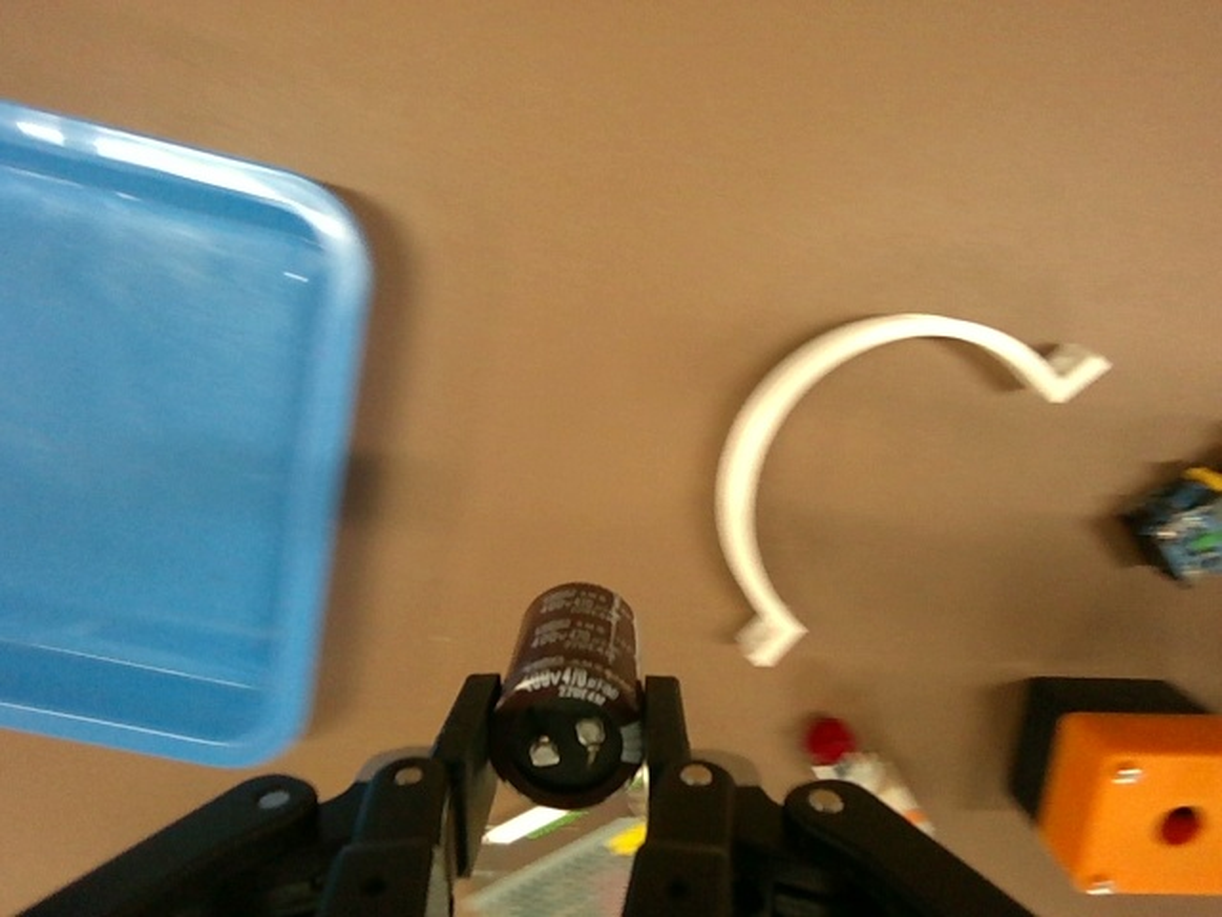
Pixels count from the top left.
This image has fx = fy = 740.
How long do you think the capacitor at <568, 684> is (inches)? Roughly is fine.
Roughly 2 inches.
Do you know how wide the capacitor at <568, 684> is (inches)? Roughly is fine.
Roughly 1 inch.
